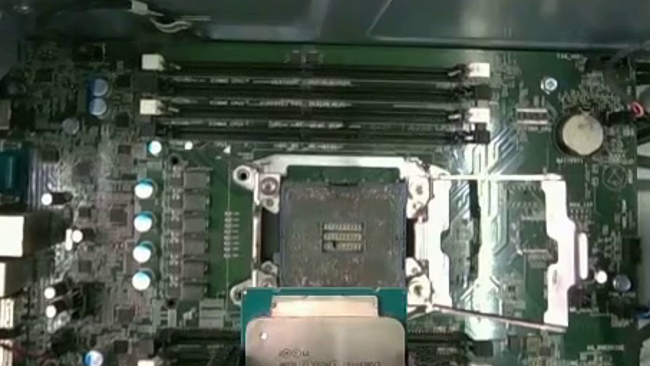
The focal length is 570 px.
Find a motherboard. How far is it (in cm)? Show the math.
Position in the image: (208, 172)
Opposite edges: (64, 231), (635, 239)
Span in pixels = √((635 - 64)² + (239 - 231)²) = 571 px
True span ≈ 27.0 cm
Depth = focal length · true span / span in pixels = 570 · 27.0 / 571 = 27.0 cm
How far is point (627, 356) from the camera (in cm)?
26.3
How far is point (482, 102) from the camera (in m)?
0.264
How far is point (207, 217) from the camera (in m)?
0.266
